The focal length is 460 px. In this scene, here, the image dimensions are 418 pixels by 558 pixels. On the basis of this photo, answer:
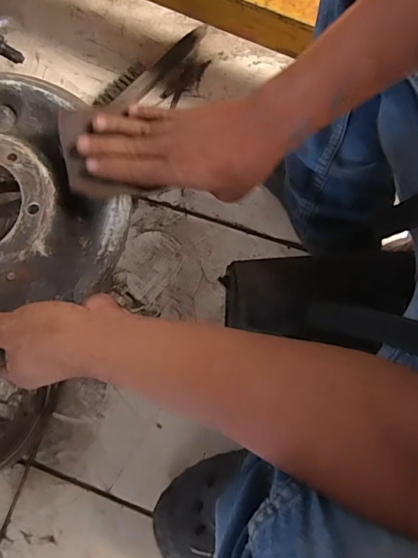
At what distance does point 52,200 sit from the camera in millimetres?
387

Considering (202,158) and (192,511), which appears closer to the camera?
(202,158)

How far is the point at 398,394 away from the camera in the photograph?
27.7 centimetres

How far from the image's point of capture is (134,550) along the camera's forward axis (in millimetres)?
629

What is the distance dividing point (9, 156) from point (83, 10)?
508 mm

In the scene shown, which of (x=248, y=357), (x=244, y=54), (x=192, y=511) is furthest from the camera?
(x=244, y=54)

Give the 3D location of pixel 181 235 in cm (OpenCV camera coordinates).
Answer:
(-4.5, -7.2, 69.1)

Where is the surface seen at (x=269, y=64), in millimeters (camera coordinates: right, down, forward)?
(98, -363, 740)

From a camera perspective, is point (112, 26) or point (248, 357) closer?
point (248, 357)

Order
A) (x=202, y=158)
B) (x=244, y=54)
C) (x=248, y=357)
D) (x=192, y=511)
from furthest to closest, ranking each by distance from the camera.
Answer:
(x=244, y=54) > (x=192, y=511) > (x=202, y=158) > (x=248, y=357)

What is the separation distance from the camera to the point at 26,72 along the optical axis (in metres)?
0.716

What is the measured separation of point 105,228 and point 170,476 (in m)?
0.405

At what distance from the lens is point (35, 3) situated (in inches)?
29.37

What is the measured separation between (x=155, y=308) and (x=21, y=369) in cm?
36.3

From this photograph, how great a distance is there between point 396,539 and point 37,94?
42.5cm

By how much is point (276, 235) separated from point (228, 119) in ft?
1.174

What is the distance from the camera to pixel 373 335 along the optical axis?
0.374 metres

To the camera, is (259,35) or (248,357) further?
(259,35)

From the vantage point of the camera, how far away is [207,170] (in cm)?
35.7

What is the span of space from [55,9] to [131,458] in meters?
0.742

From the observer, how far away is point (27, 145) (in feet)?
1.314

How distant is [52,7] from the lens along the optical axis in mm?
749

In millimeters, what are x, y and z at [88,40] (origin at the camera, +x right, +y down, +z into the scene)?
(-211, -418, 744)
